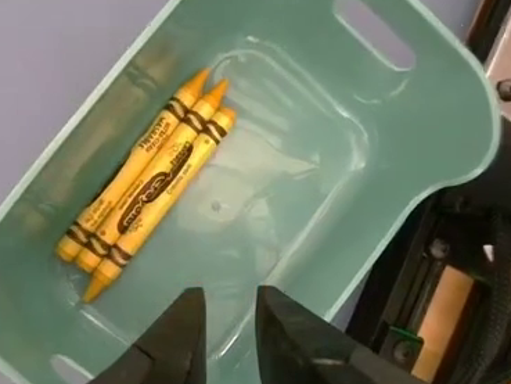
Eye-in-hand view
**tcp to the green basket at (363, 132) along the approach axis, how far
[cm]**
9.2 cm

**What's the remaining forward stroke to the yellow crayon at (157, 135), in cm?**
8.0 cm

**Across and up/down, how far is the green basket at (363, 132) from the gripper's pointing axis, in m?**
right 0.058 m; up 0.028 m

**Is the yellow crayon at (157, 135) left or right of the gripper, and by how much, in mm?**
left 26 mm

